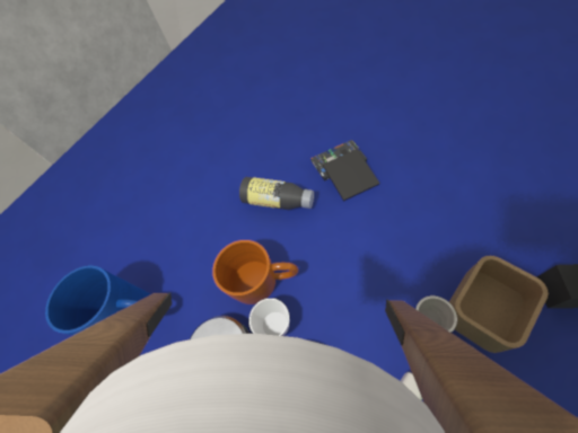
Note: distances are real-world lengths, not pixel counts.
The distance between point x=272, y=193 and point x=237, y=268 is 132 millimeters.
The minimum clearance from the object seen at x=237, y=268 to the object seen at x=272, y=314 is 10 millimeters.
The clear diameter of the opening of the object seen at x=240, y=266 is 72 millimeters.
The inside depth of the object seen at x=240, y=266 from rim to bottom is 64 millimeters.
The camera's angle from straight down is 31 deg.
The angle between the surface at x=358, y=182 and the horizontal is 10 deg.
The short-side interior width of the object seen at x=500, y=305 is 67 millimeters.
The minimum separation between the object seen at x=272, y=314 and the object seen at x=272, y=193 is 156 millimeters.
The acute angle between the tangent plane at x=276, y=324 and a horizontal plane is 0 deg.
